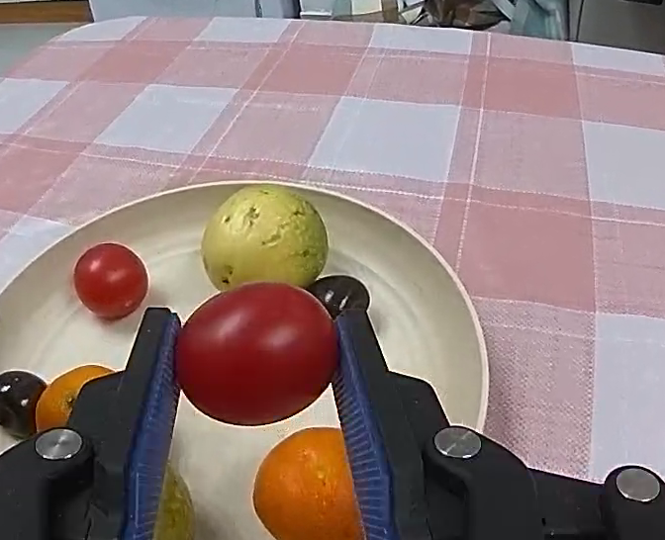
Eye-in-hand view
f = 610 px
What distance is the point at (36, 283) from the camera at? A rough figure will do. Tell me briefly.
0.24 m or so.
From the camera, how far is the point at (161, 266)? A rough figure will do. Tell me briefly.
0.27 m, roughly.
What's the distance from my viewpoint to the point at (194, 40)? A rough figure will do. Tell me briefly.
Maybe 0.46 m.
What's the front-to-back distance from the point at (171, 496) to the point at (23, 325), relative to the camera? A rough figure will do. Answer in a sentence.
It's 0.08 m deeper.
